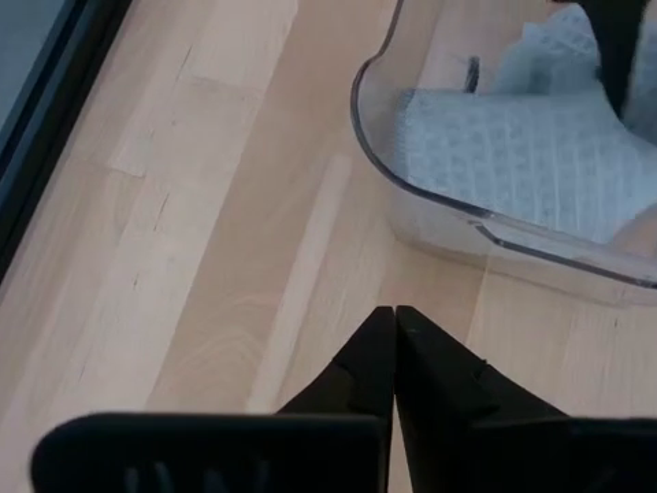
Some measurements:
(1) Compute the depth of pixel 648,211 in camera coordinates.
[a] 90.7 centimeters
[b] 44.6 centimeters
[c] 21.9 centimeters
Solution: c
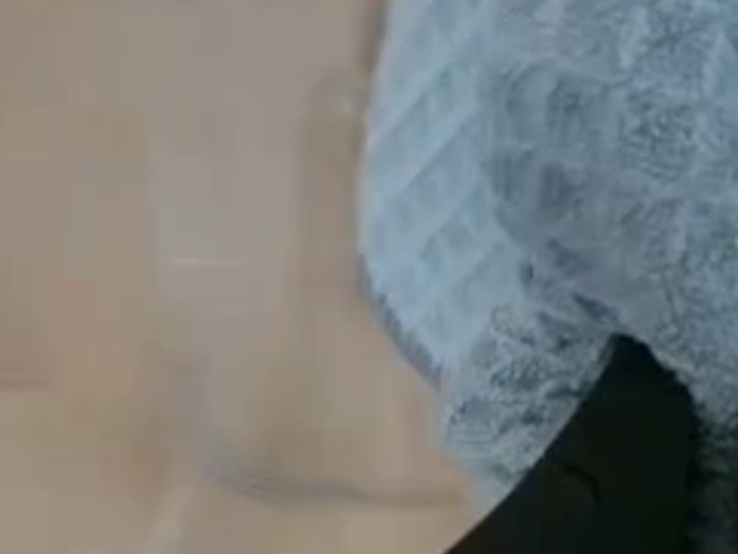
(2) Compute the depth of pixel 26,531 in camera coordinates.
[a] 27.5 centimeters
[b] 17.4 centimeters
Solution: a
